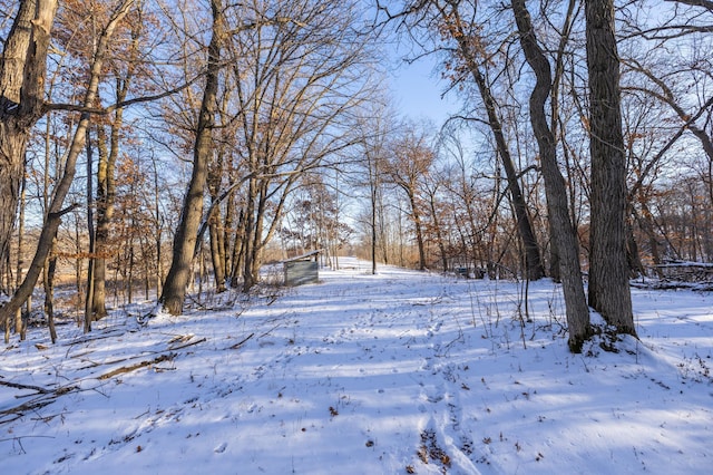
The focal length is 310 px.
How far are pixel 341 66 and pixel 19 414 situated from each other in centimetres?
1049

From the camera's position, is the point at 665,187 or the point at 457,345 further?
the point at 665,187

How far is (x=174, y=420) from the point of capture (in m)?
2.89

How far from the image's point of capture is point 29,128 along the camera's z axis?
8.68ft

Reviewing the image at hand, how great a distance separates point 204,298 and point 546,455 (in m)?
10.4

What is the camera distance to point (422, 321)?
5.83 meters

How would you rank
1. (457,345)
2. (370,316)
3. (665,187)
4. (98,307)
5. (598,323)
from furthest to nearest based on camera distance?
1. (665,187)
2. (98,307)
3. (370,316)
4. (457,345)
5. (598,323)

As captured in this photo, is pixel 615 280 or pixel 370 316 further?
pixel 370 316

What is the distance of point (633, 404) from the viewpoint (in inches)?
104

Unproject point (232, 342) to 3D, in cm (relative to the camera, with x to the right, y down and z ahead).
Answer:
(-202, 171, 497)

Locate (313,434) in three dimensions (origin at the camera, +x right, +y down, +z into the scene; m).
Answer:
(-0.36, 1.67, 2.59)

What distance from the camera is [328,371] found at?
151 inches

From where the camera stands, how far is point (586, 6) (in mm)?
3756

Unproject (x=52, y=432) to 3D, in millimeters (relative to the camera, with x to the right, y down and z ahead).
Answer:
(-2785, 1784, 2801)

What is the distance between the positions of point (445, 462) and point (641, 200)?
15.1 meters

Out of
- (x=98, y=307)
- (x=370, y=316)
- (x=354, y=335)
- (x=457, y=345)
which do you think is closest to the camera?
(x=457, y=345)

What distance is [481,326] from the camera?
516 cm

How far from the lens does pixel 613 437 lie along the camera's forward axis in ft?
7.51

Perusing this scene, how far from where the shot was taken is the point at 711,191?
10820 millimetres

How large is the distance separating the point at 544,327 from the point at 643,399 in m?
1.88

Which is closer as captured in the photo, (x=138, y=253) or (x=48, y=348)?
(x=48, y=348)

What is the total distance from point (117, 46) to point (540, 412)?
34.7ft

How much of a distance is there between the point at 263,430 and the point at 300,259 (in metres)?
11.5
